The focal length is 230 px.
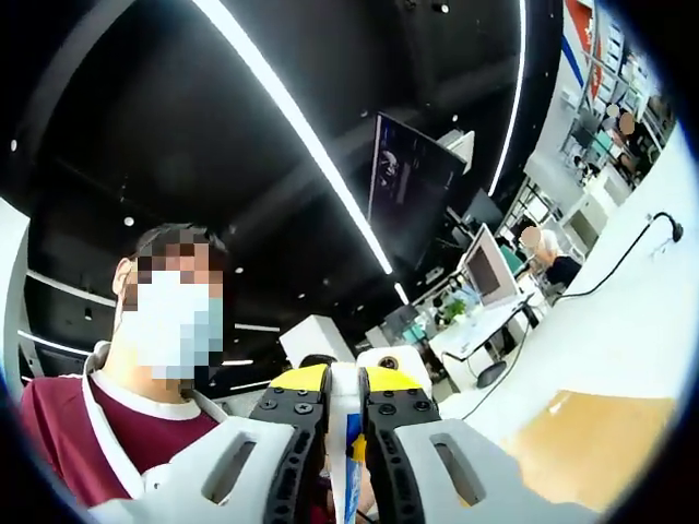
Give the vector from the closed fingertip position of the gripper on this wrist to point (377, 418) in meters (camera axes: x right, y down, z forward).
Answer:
(-0.001, -0.003, -0.064)

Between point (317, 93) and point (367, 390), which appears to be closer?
point (367, 390)

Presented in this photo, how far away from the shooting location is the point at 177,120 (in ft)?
4.263

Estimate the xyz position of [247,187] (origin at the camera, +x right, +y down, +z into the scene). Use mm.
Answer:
(-1080, -832, 2256)

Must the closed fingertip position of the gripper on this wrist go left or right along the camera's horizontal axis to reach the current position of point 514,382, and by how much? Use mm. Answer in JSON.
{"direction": "right", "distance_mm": 349}

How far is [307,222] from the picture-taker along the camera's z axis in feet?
9.955

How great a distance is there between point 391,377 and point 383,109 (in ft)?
9.565

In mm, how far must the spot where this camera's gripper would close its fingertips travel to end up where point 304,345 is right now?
4463

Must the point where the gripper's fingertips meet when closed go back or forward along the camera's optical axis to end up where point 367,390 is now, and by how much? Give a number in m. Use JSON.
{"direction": "back", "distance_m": 0.042}

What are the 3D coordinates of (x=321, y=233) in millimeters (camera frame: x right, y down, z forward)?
(-357, -437, 3299)

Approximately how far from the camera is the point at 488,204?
1.814 m

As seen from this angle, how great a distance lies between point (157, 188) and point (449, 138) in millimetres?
3754

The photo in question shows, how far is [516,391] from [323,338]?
4.047 meters

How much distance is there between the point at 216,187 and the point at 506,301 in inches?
100.38

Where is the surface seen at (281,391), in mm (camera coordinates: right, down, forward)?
(-26, 51, 78)

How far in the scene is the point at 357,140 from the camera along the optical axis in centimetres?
245.3

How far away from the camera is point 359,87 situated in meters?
1.945

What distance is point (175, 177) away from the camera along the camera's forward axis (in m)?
1.698

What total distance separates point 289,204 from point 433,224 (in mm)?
2236

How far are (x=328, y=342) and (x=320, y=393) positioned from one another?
13.923 ft

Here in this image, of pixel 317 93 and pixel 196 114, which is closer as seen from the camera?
pixel 196 114

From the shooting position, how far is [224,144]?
1.752 meters

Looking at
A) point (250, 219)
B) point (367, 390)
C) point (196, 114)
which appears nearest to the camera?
point (367, 390)

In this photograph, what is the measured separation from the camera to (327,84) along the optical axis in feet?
5.879

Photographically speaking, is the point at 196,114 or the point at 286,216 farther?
the point at 286,216

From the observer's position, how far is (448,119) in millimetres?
2667

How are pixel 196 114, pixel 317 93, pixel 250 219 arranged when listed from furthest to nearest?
pixel 250 219 → pixel 317 93 → pixel 196 114
